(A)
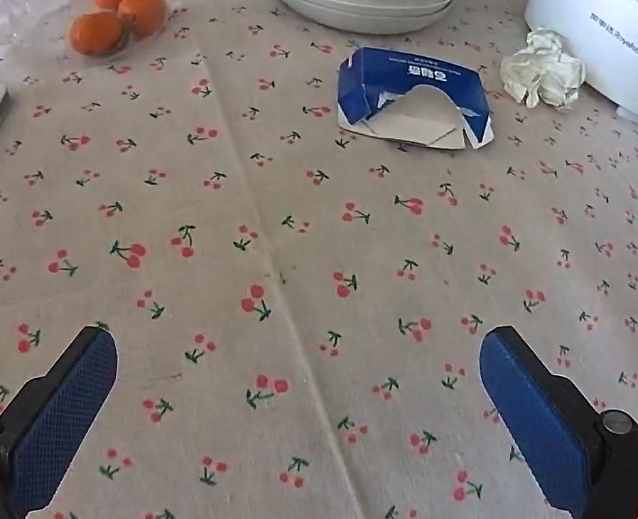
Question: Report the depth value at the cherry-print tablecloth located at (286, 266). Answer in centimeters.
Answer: The distance from the camera to the cherry-print tablecloth located at (286, 266) comes out to 21 centimeters.

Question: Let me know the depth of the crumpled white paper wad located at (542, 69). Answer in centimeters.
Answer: The crumpled white paper wad located at (542, 69) appears at a camera distance of 30 centimeters.

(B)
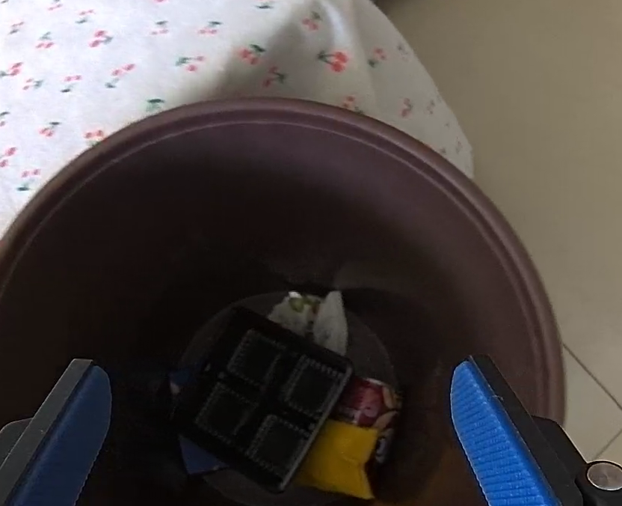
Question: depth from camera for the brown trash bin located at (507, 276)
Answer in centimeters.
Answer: The estimated depth of the brown trash bin located at (507, 276) from the camera is 22 centimeters.

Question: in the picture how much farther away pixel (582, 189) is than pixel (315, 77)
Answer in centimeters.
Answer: Pixel (582, 189) is farther from the camera than pixel (315, 77) by 18 centimeters.

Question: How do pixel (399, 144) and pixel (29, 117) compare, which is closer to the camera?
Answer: Of pixel (399, 144) and pixel (29, 117), nearest the camera position is pixel (399, 144).

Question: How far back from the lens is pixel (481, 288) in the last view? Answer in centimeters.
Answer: From where the picture was taken, pixel (481, 288) in the last view is about 24 centimeters away.

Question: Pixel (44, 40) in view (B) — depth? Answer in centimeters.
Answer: The range from the camera to pixel (44, 40) in view (B) is 30 centimeters.

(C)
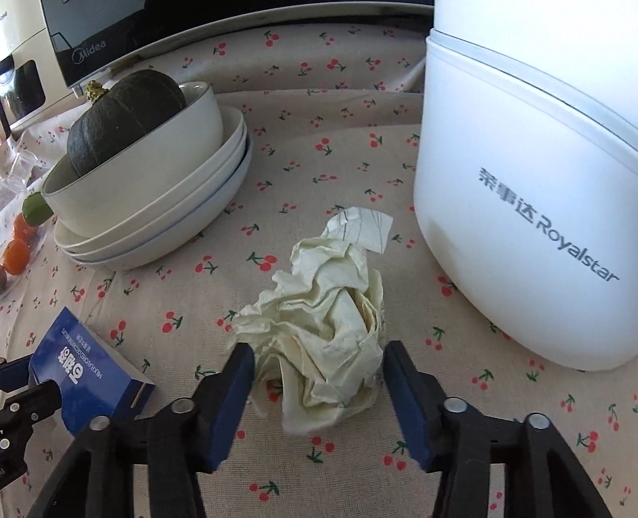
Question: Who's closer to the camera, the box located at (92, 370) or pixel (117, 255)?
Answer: From the camera's viewpoint, the closer of the box located at (92, 370) and pixel (117, 255) is the box located at (92, 370).

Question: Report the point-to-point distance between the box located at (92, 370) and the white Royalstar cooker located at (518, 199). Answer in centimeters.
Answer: Measured in 3D, the distance from the box located at (92, 370) to the white Royalstar cooker located at (518, 199) is 21 centimeters.

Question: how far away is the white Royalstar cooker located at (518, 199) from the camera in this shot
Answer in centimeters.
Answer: The estimated depth of the white Royalstar cooker located at (518, 199) from the camera is 9 centimeters.

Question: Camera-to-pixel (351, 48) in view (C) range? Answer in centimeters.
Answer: In camera coordinates, pixel (351, 48) in view (C) has a depth of 22 centimeters.

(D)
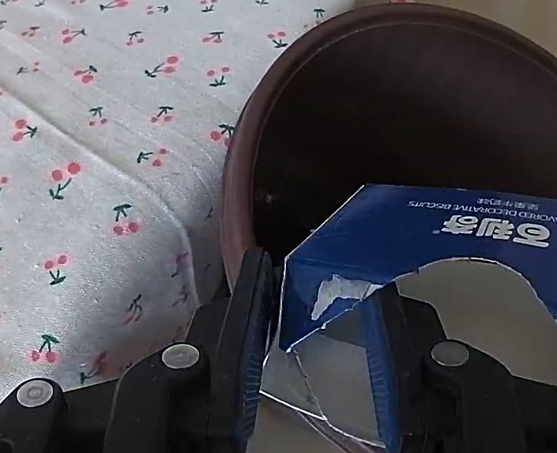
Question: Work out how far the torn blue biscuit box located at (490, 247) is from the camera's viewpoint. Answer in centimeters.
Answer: The depth at the torn blue biscuit box located at (490, 247) is 11 centimeters.

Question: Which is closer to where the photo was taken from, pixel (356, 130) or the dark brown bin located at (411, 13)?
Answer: Between pixel (356, 130) and the dark brown bin located at (411, 13), the lens is nearest to the dark brown bin located at (411, 13).

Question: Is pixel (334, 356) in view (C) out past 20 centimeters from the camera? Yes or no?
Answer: No

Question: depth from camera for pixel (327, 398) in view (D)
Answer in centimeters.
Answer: The photo places pixel (327, 398) in view (D) at a depth of 12 centimeters.

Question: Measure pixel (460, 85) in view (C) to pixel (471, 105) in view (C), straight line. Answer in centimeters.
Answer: Pixel (460, 85) in view (C) and pixel (471, 105) in view (C) are 1 centimeter apart.

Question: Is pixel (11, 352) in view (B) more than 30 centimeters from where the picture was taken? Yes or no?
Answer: No

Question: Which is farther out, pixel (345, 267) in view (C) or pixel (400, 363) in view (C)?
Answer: Depth comparison of pixel (345, 267) in view (C) and pixel (400, 363) in view (C): the farther is pixel (345, 267) in view (C).

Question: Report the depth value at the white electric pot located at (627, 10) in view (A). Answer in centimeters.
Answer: From the look of it, the white electric pot located at (627, 10) in view (A) is 28 centimeters from the camera.

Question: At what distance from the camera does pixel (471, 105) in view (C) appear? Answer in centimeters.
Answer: The distance from the camera to pixel (471, 105) in view (C) comes out to 9 centimeters.

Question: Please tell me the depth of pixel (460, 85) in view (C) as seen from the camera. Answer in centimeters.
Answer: From where the picture was taken, pixel (460, 85) in view (C) is about 9 centimeters away.

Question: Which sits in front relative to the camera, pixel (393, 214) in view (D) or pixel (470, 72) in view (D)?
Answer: Comparing pixel (393, 214) in view (D) with pixel (470, 72) in view (D), the nearer to the camera is pixel (393, 214) in view (D).

